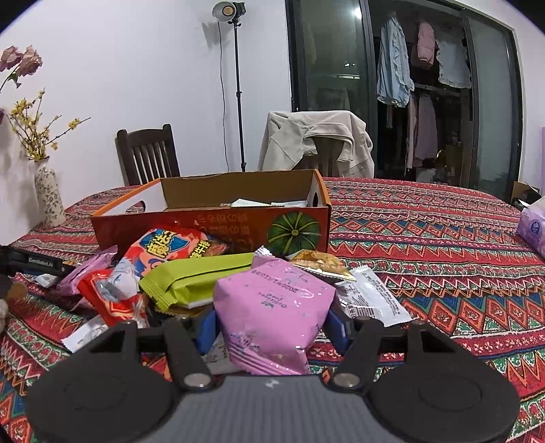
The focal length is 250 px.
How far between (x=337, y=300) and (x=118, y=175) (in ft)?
3.49

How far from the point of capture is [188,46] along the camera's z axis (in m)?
1.19

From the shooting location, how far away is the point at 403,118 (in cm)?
255.3

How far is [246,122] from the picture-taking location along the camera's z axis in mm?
1751

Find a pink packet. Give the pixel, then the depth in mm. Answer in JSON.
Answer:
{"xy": [272, 306], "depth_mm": 114}

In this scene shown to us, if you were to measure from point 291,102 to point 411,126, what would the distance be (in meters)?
1.76

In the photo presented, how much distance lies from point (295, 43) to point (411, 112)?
1743 millimetres

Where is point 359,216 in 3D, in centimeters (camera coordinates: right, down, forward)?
(15.1, -5.2, 42.4)

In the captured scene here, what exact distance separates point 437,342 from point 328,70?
7.234 ft

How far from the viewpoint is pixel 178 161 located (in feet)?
4.33

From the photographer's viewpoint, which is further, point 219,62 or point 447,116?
point 447,116

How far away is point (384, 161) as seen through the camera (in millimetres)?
2946

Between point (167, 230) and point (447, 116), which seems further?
point (447, 116)

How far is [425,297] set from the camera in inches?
8.66

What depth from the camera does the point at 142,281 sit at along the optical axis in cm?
17.9

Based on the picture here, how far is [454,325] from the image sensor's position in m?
0.18

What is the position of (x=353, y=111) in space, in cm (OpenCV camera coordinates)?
(65.6, -110.5, 180.2)

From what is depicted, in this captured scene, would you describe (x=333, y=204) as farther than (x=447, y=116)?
No
